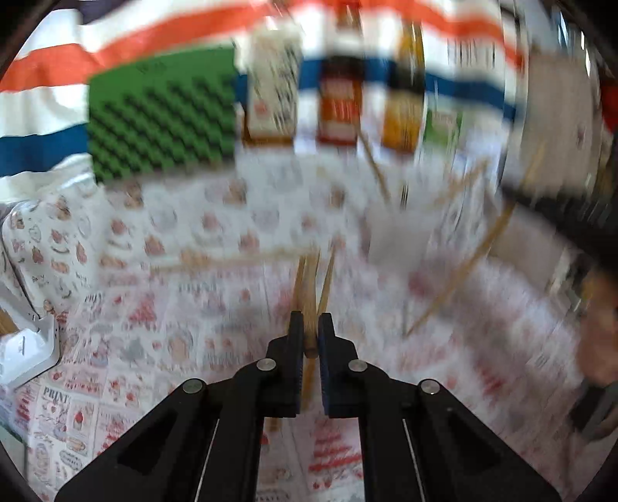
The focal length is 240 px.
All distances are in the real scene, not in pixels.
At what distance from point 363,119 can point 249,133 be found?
0.185 metres

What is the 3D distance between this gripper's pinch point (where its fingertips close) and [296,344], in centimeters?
4.3

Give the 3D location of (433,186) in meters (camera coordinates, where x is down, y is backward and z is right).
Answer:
(-0.119, -0.343, 0.211)

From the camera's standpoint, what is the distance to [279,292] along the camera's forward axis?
0.277 metres

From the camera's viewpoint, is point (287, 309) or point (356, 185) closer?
point (287, 309)

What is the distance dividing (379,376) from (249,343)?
0.169 metres

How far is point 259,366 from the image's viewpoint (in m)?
0.073

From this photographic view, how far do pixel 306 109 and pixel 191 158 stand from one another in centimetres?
18.0

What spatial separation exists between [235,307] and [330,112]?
27.4 cm

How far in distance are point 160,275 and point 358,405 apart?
1.014 feet

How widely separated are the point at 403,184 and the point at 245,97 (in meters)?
0.252

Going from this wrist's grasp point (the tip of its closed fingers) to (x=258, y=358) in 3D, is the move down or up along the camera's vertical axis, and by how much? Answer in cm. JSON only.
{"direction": "down", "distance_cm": 5.6}

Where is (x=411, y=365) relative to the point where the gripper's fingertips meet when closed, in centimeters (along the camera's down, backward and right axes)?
(6.9, -6.5, 10.0)

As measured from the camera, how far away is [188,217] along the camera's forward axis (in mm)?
263

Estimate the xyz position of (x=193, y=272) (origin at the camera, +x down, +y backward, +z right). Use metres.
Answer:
(0.020, -0.294, -0.154)

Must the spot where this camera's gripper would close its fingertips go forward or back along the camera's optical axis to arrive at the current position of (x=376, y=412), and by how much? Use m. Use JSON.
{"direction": "back", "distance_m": 0.079}

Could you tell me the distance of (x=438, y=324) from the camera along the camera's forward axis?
24.2 cm

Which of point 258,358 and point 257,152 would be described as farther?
point 257,152

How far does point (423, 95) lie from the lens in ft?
0.878

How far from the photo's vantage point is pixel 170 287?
264 millimetres

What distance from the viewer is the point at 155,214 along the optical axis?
244mm

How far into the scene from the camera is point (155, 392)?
149 millimetres

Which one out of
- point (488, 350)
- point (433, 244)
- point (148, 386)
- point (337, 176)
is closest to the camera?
point (148, 386)

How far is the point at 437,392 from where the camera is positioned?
5.6cm

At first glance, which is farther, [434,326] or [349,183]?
[349,183]

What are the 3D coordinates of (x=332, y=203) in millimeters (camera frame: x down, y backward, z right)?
(-74, -316, 34)

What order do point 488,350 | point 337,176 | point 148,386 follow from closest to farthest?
1. point 148,386
2. point 488,350
3. point 337,176
